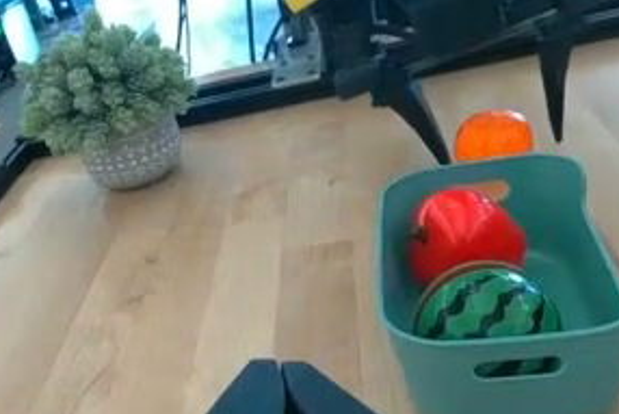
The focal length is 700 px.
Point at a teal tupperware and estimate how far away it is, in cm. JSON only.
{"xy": [572, 395], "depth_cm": 28.7}
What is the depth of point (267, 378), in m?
0.099
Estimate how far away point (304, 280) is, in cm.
44.3
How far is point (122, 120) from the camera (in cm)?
56.6
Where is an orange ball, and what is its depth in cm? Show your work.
Position in the image: (496, 131)
Opposite edges: (457, 138), (530, 129)
Size in pixels = √((530 − 457)² + (138 − 129)²) = 74 px
Actual size ≈ 4.6 cm
Distance = focal length × actual size / size in pixels = 700 × 4.6 / 74 = 43.5 cm
